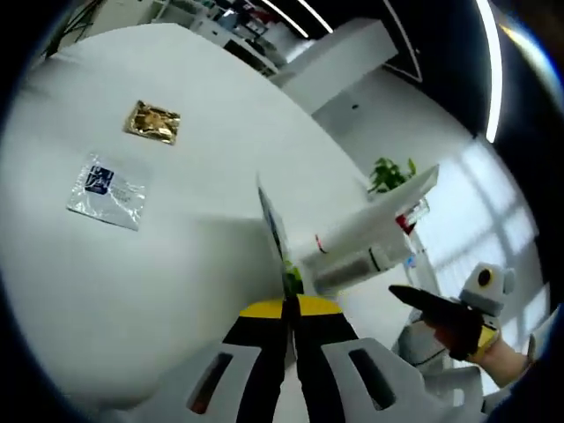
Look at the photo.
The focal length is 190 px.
| real distance pixel column 373, row 118 to pixel column 419, row 162 | 113.6 centimetres |
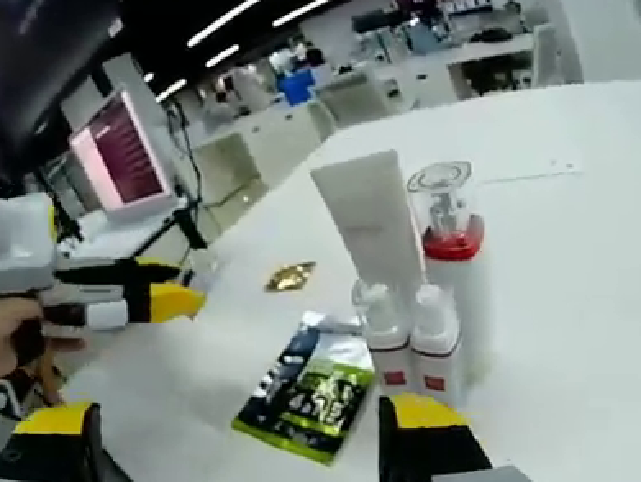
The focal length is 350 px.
| real distance the gold packet at column 290, row 277 to the green-and-black packet at column 307, row 391 | 21.8 centimetres |
